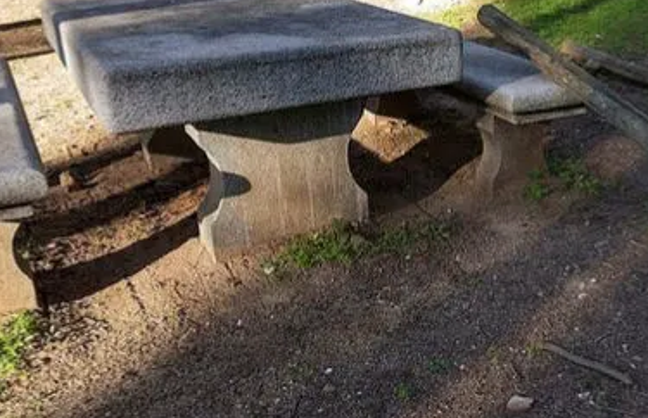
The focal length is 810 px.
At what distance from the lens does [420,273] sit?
3.52 m

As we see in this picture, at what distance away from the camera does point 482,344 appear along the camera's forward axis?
9.90ft

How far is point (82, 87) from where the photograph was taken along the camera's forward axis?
3.36 meters

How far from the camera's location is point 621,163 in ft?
14.5

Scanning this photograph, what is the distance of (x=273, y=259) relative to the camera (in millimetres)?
3637

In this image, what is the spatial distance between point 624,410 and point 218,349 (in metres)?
1.45

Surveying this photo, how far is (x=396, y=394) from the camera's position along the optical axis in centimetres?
277

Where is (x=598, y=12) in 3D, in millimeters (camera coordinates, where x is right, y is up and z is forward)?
(2641, 1886, 7551)

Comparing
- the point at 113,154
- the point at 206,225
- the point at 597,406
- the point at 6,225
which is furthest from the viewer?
the point at 113,154

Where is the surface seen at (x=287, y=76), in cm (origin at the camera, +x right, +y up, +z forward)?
(-14, 52, 313)

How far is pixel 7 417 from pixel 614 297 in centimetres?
227

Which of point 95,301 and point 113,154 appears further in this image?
point 113,154

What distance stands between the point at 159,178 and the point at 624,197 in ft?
8.33

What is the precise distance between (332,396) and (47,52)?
19.5 feet

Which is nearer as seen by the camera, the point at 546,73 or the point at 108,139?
the point at 546,73

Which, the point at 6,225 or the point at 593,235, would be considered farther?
the point at 593,235

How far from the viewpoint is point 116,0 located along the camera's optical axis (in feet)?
15.4

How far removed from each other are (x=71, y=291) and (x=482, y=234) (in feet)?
6.10

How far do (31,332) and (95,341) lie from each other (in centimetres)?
25

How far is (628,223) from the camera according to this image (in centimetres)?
377

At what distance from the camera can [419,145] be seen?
484cm

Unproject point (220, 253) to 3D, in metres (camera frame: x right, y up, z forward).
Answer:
(-0.46, -0.19, 3.65)

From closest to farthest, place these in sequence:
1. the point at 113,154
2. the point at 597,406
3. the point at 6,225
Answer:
the point at 597,406 < the point at 6,225 < the point at 113,154
